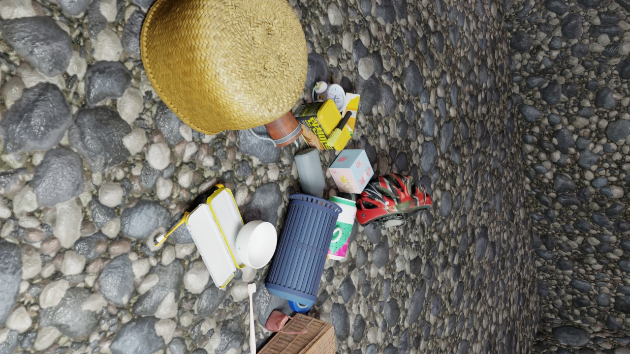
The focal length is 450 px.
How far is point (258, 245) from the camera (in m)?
0.981
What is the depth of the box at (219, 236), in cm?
97.8
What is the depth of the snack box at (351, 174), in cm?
132.4
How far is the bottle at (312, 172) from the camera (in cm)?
121.4
